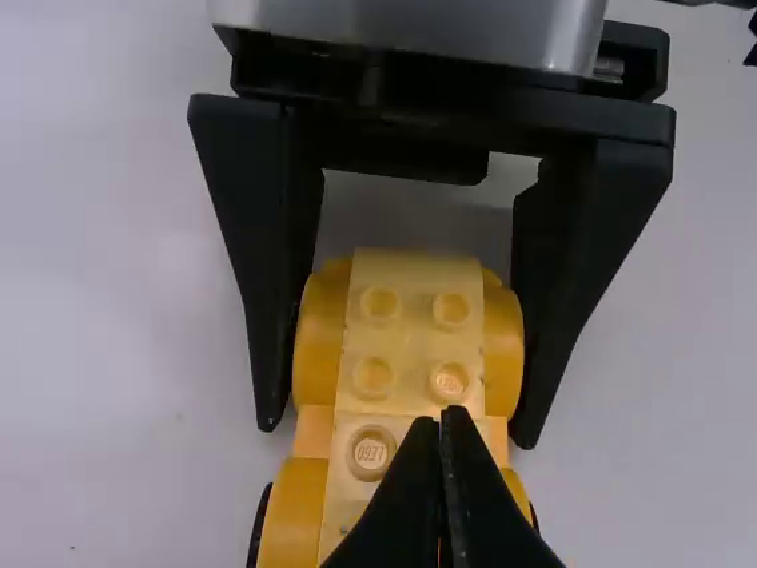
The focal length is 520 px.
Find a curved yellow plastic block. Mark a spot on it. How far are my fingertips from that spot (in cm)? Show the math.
Where the fingertips would meet: at (441, 441), depth ~ 9.5 cm
Curved yellow plastic block: at (295, 507), depth ~ 10.1 cm
Forward = object depth - fingertip depth = 10.1 - 9.5 = 0.6 cm
Right of the fingertips ~ -2.8 cm
Down from the fingertips ~ 1.5 cm
Total distance = sqrt(forward**2 + right**2 + down**2) = sqrt(0.6**2 + (-2.8)**2 + 1.5**2) = 3.2 cm
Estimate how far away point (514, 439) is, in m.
0.141
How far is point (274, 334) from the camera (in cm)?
12.2
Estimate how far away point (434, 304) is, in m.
0.120
